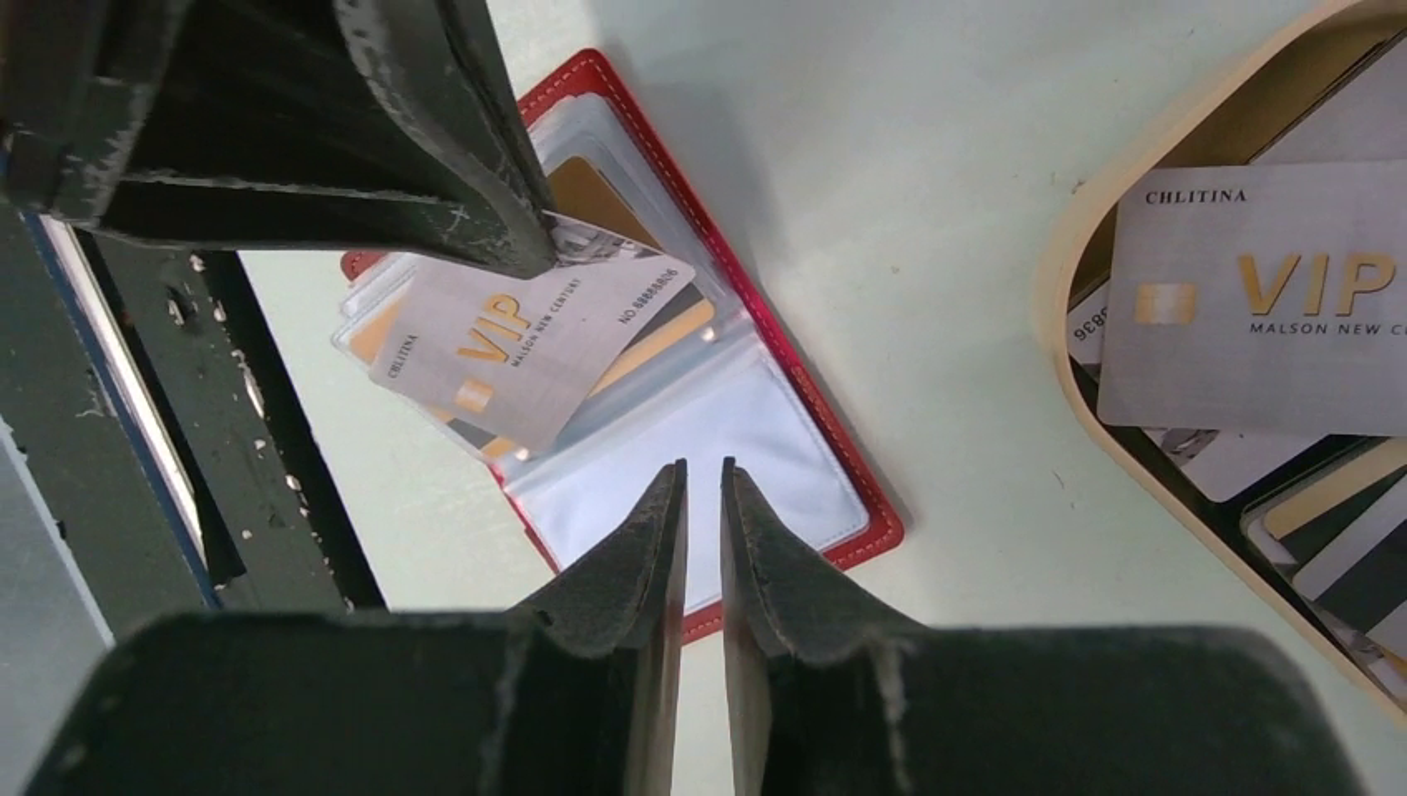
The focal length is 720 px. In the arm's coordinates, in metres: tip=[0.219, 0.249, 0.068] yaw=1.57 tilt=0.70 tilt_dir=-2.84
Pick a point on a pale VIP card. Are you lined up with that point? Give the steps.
Pale VIP card: at (1258, 291)
Spot straight below the gripper: (751, 416)
Error right in the picture ≈ 0.108 m
Error up in the picture ≈ 0.039 m
Picture right, in the arm's axes = (cos(yaw), sin(yaw)) = (cos(1.57), sin(1.57)) = (0.001, 1.000)
Picture up, in the arm's axes = (-sin(yaw), cos(yaw)) = (-1.000, 0.001)
Move = error right × picture right + error up × picture up = 0.108 × (0.001, 1.000) + 0.039 × (-1.000, 0.001) = (-0.039, 0.108) m
Target = tip + move = (0.219, 0.249) + (-0.039, 0.108) = (0.180, 0.357) m
Distance to move = √((-0.039)² + 0.108²) = 0.115 m
Lined up (within 0.02 m)? 0.115 ≥ 0.02, so no
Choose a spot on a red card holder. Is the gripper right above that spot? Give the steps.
Red card holder: at (583, 75)
Spot straight below the gripper: (751, 416)
Error right in the picture ≈ -0.046 m
Error up in the picture ≈ 0.091 m
Picture right, in the arm's axes = (cos(yaw), sin(yaw)) = (cos(1.57), sin(1.57)) = (0.001, 1.000)
Picture up, in the arm's axes = (-sin(yaw), cos(yaw)) = (-1.000, 0.001)
Move = error right × picture right + error up × picture up = -0.046 × (0.001, 1.000) + 0.091 × (-1.000, 0.001) = (-0.091, -0.046) m
Target = tip + move = (0.219, 0.249) + (-0.091, -0.046) = (0.128, 0.203) m
Distance to move = √((-0.091)² + (-0.046)²) = 0.102 m
Lined up (within 0.02 m)? 0.102 ≥ 0.02, so no
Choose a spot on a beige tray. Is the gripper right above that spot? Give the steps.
Beige tray: at (1301, 73)
Spot straight below the gripper: (751, 416)
Error right in the picture ≈ 0.111 m
Error up in the picture ≈ 0.080 m
Picture right, in the arm's axes = (cos(yaw), sin(yaw)) = (cos(1.57), sin(1.57)) = (0.001, 1.000)
Picture up, in the arm's axes = (-sin(yaw), cos(yaw)) = (-1.000, 0.001)
Move = error right × picture right + error up × picture up = 0.111 × (0.001, 1.000) + 0.080 × (-1.000, 0.001) = (-0.080, 0.111) m
Target = tip + move = (0.219, 0.249) + (-0.080, 0.111) = (0.139, 0.360) m
Distance to move = √((-0.080)² + 0.111²) = 0.137 m
Lined up (within 0.02 m)? 0.137 ≥ 0.02, so no
